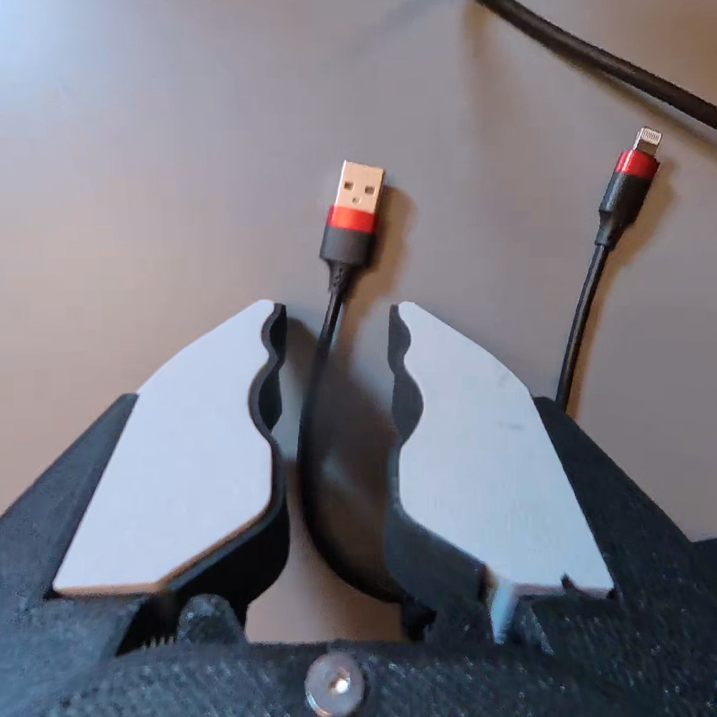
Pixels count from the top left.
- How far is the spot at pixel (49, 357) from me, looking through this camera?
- Approx. 144mm
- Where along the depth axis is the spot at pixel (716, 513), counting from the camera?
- Approx. 158mm
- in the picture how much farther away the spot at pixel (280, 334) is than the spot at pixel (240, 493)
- Approx. 46mm
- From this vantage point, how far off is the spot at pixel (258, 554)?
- Approx. 72mm
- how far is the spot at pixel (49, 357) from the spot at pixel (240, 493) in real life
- Approx. 104mm
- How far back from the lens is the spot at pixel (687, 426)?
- Approx. 155mm
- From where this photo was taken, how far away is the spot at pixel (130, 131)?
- Approx. 139mm
